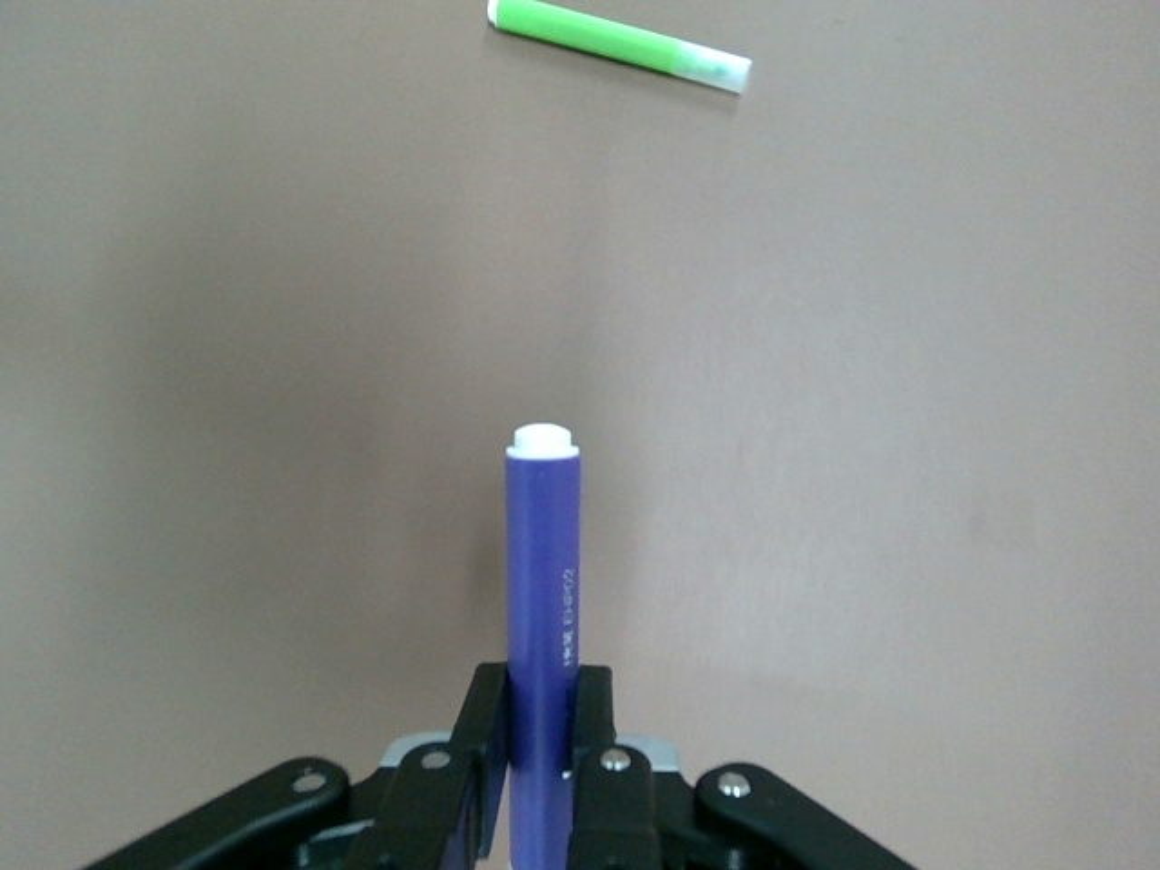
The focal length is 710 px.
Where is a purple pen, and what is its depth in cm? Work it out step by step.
Location: (541, 457)
Opposite edges: (508, 647), (577, 647)
Size in the image = 577 - 508 = 69 px
Actual size ≈ 1.5 cm
Depth = focal length · actual size / size in the image = 710 · 1.5 / 69 = 15.4 cm
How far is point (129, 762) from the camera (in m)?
0.332
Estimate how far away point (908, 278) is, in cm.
32.5
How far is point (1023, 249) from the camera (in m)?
0.323
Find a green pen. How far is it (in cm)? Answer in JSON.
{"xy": [675, 55], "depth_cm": 32.9}
